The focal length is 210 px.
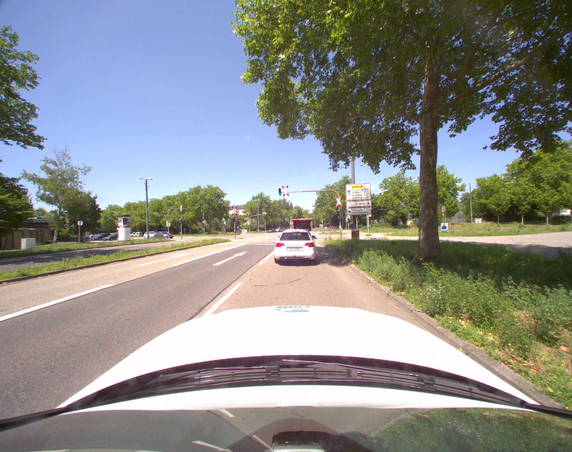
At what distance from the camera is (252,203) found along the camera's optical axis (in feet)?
246

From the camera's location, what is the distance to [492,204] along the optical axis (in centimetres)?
3745

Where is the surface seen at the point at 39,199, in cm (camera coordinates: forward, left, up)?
(3003, 3511, 343)

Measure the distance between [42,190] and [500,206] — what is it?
68.1 meters

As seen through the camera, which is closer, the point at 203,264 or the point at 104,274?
the point at 104,274

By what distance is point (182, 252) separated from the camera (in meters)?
14.1

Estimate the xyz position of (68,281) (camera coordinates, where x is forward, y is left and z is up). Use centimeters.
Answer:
(646, 670, -169)

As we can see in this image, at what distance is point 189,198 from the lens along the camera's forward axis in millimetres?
74105

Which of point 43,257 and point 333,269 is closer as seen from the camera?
point 333,269

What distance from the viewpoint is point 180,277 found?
6.73 metres

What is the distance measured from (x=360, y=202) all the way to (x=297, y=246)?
11.5 meters

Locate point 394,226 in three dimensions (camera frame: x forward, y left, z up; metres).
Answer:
(58.32, -28.38, -0.40)

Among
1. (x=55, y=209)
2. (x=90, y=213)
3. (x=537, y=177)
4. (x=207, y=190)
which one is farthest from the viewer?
(x=207, y=190)

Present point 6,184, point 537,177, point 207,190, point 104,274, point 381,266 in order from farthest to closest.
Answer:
point 207,190
point 537,177
point 6,184
point 104,274
point 381,266

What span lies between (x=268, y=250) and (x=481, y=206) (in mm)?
58741

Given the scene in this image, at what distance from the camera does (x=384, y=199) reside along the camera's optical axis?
51.0 m

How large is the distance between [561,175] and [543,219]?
22.7m

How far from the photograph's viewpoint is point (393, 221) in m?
58.5

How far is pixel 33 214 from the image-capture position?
22.8 metres

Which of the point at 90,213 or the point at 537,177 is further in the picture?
the point at 537,177

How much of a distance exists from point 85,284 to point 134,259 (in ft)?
18.4

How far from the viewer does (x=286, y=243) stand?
26.8 ft

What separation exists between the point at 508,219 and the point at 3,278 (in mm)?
81158
